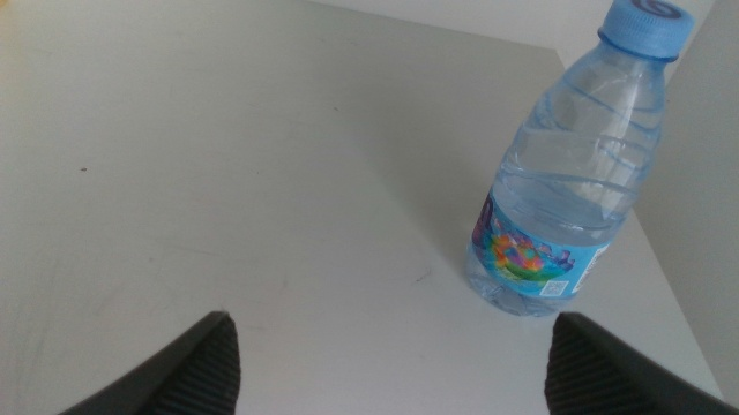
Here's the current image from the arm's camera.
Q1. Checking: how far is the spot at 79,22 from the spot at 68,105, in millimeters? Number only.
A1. 129

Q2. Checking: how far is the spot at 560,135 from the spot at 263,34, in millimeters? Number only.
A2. 347

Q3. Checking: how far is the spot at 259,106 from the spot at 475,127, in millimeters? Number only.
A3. 178

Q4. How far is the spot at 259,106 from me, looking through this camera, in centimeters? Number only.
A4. 40.2

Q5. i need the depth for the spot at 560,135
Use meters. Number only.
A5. 0.232

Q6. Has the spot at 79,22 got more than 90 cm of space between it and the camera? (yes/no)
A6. No.

